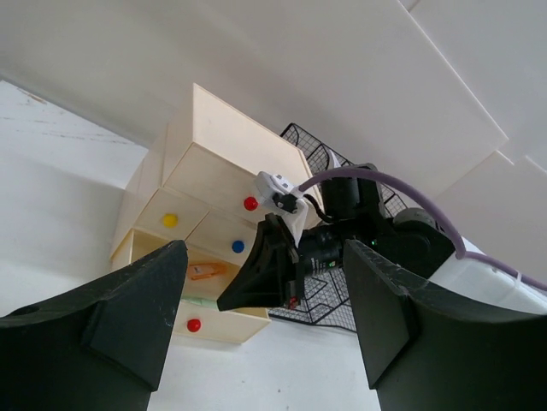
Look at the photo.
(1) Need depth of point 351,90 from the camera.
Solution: 0.768 m
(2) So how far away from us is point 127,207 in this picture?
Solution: 0.514 m
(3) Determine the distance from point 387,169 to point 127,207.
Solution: 0.705 m
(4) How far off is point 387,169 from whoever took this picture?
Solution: 0.947 m
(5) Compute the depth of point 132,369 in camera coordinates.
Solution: 0.095 m
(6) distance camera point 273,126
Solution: 0.791 m
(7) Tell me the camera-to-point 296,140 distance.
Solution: 0.779 m
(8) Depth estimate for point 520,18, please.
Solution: 0.731 m
